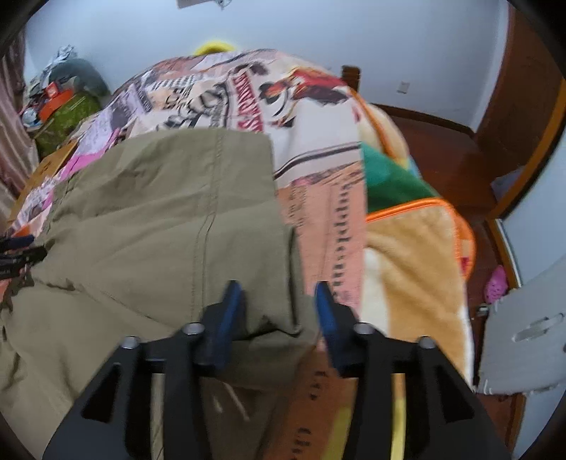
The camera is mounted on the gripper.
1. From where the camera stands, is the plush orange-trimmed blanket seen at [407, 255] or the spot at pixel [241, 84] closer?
plush orange-trimmed blanket seen at [407, 255]
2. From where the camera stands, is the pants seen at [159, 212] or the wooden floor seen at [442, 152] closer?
pants
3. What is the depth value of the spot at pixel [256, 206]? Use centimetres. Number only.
17.0
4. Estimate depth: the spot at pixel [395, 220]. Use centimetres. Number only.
18.2
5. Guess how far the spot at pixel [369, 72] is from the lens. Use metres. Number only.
1.053
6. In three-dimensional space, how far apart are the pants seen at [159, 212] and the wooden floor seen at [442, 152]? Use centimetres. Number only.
164.0
